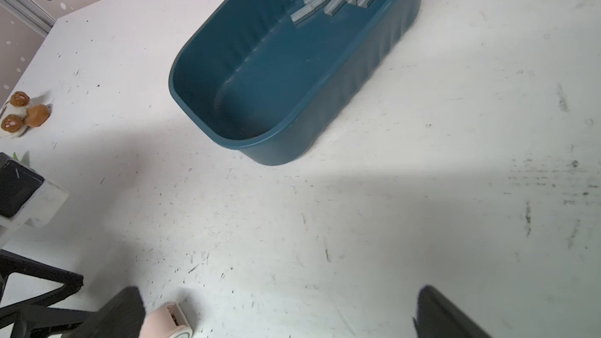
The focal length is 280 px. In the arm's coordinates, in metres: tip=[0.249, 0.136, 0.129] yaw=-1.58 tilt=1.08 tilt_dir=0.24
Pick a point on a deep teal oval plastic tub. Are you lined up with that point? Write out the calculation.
Deep teal oval plastic tub: at (264, 77)
Going straight down, the gripper lands at: (348, 311)
Offset right in the picture ≈ -0.062 m
Offset up in the picture ≈ 0.213 m
Picture right, in the arm's axes = (cos(yaw), sin(yaw)) = (cos(-1.58), sin(-1.58)) = (-0.009, -1.000)
Picture up, in the arm's axes = (-sin(yaw), cos(yaw)) = (1.000, -0.009)
Move = offset right × picture right + offset up × picture up = -0.062 × (-0.009, -1.000) + 0.213 × (1.000, -0.009) = (0.214, 0.060) m
New position = tip + move = (0.249, 0.136) + (0.214, 0.060) = (0.463, 0.196) m
Length of the move = √(0.214² + 0.060²) = 0.222 m
Lined up (within 0.02 m)? 0.222 ≥ 0.02, so no
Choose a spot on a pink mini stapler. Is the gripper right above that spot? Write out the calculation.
Pink mini stapler: at (165, 332)
Going straight down, the gripper lands at: (348, 311)
Offset right in the picture ≈ -0.126 m
Offset up in the picture ≈ -0.010 m
Picture right, in the arm's axes = (cos(yaw), sin(yaw)) = (cos(-1.58), sin(-1.58)) = (-0.009, -1.000)
Picture up, in the arm's axes = (-sin(yaw), cos(yaw)) = (1.000, -0.009)
Move = offset right × picture right + offset up × picture up = -0.126 × (-0.009, -1.000) + (-0.010) × (1.000, -0.009) = (-0.009, 0.126) m
New position = tip + move = (0.249, 0.136) + (-0.009, 0.126) = (0.240, 0.262) m
Length of the move = √((-0.009)² + 0.126²) = 0.126 m
Lined up (within 0.02 m)? 0.126 ≥ 0.02, so no
